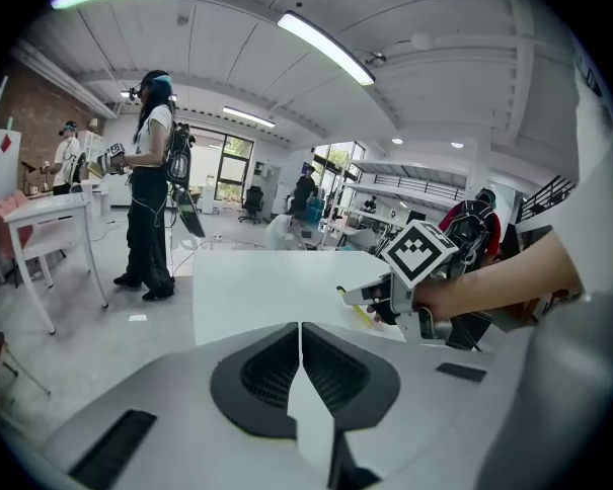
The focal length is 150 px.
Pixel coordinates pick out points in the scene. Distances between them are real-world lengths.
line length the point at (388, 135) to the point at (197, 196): 4.15 metres.
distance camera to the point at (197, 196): 2.88 metres.
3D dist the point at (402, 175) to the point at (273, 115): 3.25 metres.
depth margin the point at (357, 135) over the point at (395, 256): 2.68 metres.
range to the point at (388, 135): 2.38 metres.
